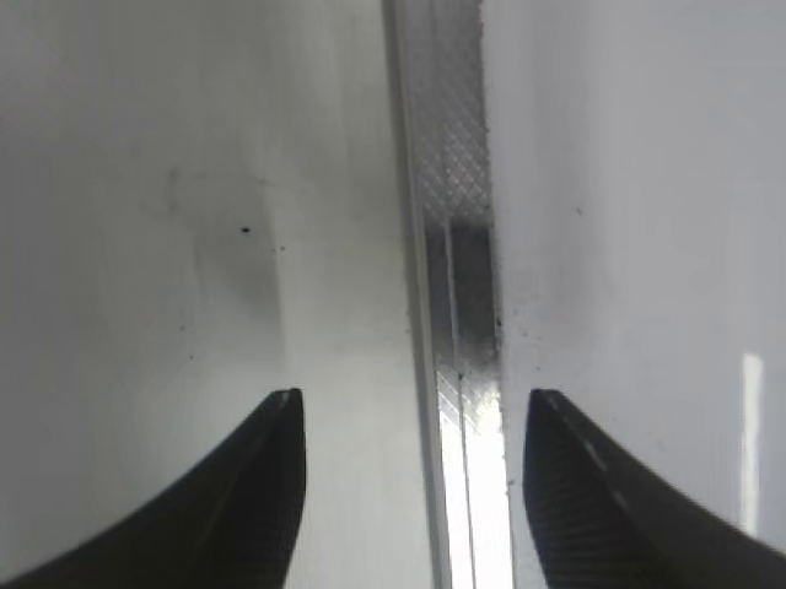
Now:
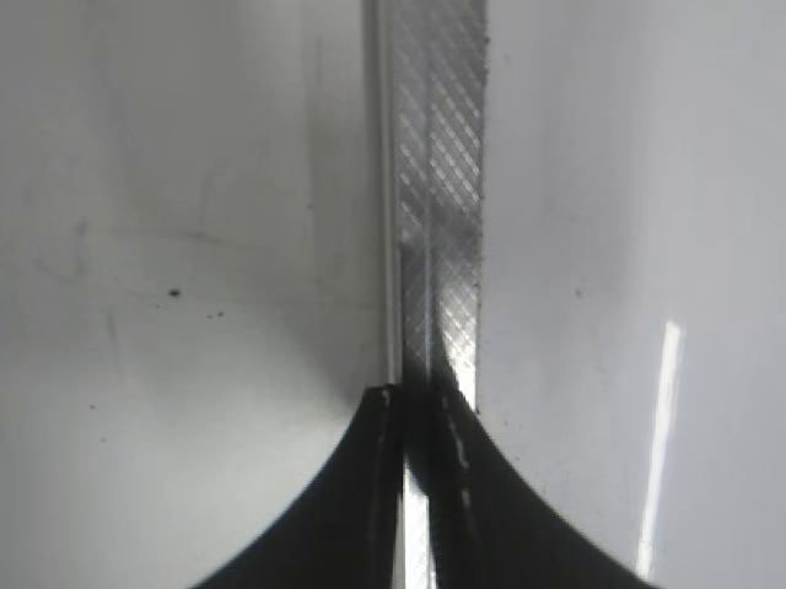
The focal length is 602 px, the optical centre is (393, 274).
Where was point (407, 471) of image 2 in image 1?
[440, 379]
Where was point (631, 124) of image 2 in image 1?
[607, 88]
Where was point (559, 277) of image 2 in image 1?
[559, 217]
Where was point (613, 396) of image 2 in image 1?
[617, 323]
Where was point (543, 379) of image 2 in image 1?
[553, 307]
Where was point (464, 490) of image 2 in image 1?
on the gripper
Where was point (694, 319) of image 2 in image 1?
[683, 252]
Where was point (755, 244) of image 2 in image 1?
[730, 185]
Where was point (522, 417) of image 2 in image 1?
[538, 342]
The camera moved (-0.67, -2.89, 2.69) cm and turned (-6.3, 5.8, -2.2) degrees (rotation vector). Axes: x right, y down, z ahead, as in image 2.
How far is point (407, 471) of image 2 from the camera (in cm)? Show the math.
Match in image 1: (440, 379)
Lens distortion: small
Corrected for the turn = (440, 379) rotated by (6.3, -5.8, 2.2) degrees = (376, 312)
Shift in y = 312 - 471 = -159 px
Pixels from centre = 312 - 274 = 38 px
Depth = (focal length × move down - pixels from centre × move ahead) / shift = (602 × (-2.89) - 38 × 2.69) / (-159) = (-1739.78 - 102.22) / (-159) = -1842 / (-159) = 11.6 cm
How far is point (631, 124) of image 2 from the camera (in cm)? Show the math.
Match in image 1: (607, 88)
Lens distortion: small
Corrected for the turn = (607, 88) rotated by (6.3, -5.8, 2.2) degrees = (556, 27)
Shift in y = 27 - 124 = -97 px
Pixels from centre = 27 - 274 = -247 px
Depth = (focal length × move down - pixels from centre × move ahead) / shift = (602 × (-2.89) - (-247) × 2.69) / (-97) = (-1739.78 - (-664.43)) / (-97) = -1075.35 / (-97) = 11.1 cm
